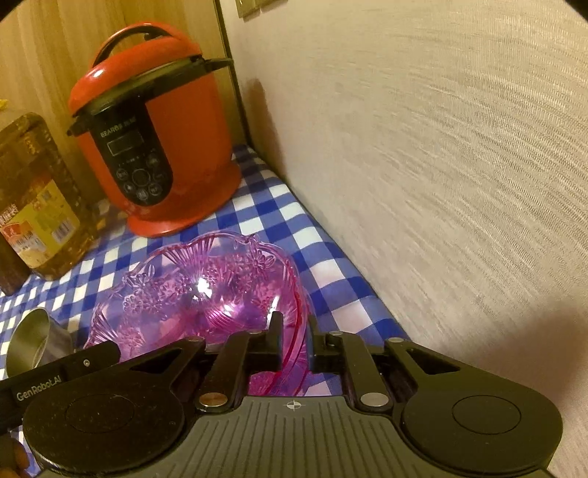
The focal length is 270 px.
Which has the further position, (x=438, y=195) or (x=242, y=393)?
(x=438, y=195)

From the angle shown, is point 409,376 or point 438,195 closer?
point 409,376

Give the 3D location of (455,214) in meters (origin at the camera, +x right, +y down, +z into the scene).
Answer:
(0.082, -0.020, 0.121)

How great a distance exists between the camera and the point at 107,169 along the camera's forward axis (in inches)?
10.51

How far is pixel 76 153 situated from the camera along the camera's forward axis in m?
0.379

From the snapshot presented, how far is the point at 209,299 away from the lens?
21.8cm

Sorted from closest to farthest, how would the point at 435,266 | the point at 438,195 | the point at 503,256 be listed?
1. the point at 503,256
2. the point at 438,195
3. the point at 435,266

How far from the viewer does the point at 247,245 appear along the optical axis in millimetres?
210

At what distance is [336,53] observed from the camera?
5.91 inches

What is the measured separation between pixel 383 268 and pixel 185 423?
0.203 metres

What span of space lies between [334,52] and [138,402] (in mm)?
213

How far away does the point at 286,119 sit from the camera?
0.299 meters

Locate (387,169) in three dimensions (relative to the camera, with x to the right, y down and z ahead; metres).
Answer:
(0.060, -0.054, 0.163)

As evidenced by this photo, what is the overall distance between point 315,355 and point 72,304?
38.5 centimetres

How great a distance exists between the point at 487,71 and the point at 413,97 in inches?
1.92

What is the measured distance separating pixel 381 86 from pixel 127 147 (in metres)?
0.262

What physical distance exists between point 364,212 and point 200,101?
232mm

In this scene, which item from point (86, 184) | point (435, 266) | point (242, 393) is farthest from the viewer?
point (86, 184)

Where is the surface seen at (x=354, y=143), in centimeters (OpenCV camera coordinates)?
(4.5, -8.2, 18.9)

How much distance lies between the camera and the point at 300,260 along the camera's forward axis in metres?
0.284

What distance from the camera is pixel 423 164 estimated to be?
0.425ft

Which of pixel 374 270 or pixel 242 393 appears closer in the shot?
pixel 242 393

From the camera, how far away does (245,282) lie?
0.685 feet
